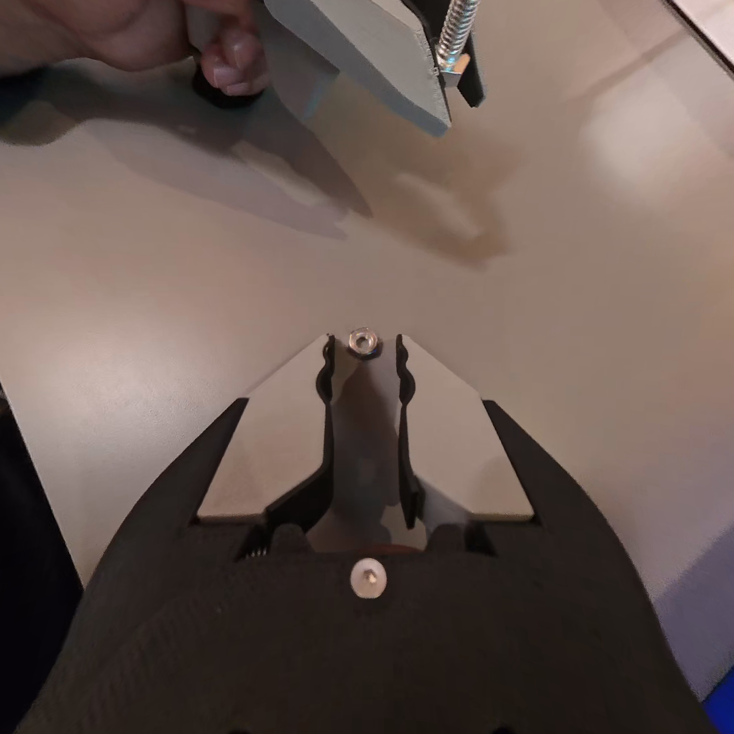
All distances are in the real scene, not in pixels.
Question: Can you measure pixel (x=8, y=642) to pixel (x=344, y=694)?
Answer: The 3D distance between pixel (x=8, y=642) and pixel (x=344, y=694) comes to 0.254 m.

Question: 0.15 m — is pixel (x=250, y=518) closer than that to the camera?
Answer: yes

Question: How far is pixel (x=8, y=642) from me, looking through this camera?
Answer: The estimated depth of pixel (x=8, y=642) from the camera is 0.167 m.

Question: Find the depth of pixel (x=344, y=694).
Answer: From the lens, pixel (x=344, y=694) is about 0.039 m away.

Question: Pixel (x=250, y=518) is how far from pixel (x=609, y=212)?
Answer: distance from pixel (x=609, y=212) to pixel (x=250, y=518) is roughly 0.252 m

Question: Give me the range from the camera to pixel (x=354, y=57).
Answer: Looking through the camera, pixel (x=354, y=57) is about 0.091 m away.

